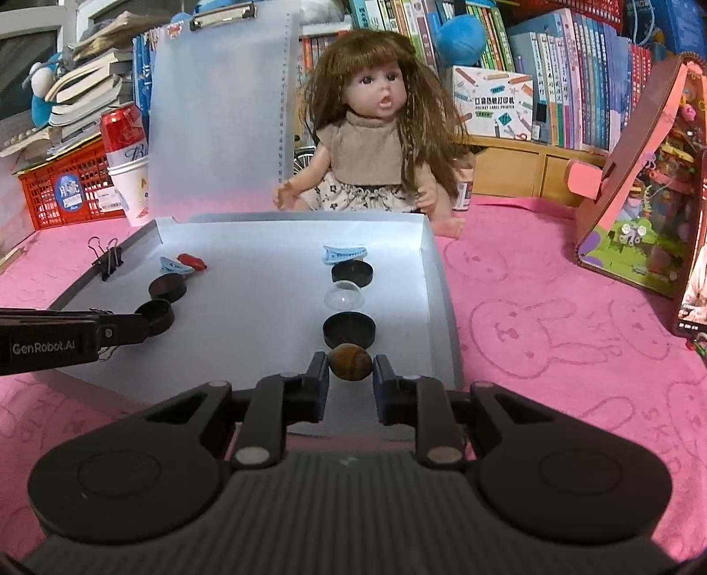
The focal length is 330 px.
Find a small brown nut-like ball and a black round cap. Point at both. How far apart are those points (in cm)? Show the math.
Small brown nut-like ball: pixel (349, 362), depth: about 13.9 cm
Black round cap: pixel (354, 328), depth: about 21.0 cm
Difference in the image plane: about 0.6 cm
Depth difference = 21.0 - 13.9 = 7.1 cm
Distance = sqrt(difference in the image plane^2 + depth difference^2) = sqrt(0.6^2 + 7.1^2) = 7.1 cm
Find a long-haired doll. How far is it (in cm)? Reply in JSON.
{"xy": [384, 118], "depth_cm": 32.4}
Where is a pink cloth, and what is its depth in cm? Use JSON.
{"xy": [570, 338], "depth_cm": 19.9}
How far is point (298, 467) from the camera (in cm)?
5.2
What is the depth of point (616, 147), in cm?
26.5
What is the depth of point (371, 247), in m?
0.306
